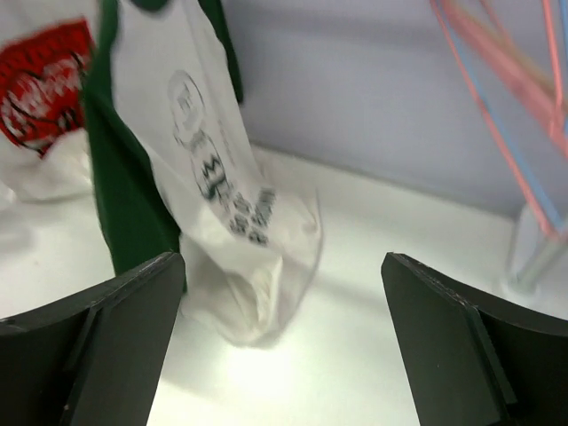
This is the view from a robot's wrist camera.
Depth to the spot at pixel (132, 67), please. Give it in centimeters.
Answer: about 31.4 cm
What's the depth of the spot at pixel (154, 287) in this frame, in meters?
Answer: about 0.119 m
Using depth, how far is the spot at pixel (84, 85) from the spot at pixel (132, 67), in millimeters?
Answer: about 51 mm
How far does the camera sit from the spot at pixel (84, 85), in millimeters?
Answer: about 280 mm
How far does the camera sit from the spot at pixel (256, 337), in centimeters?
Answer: about 48.1 cm
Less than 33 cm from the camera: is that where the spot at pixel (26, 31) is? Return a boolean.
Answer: false
